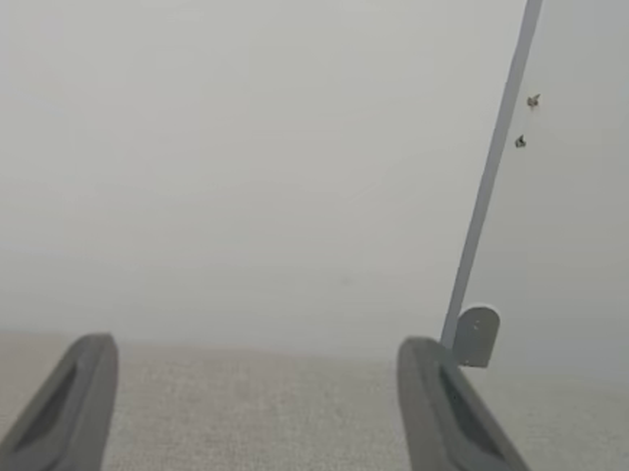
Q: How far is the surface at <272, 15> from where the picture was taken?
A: 532 mm
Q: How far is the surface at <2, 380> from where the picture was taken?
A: 424 mm
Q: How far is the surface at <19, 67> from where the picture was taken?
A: 541 mm
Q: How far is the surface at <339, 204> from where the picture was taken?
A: 619 mm
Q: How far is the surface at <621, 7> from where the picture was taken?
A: 587 mm
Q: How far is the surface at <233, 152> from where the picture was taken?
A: 589 mm
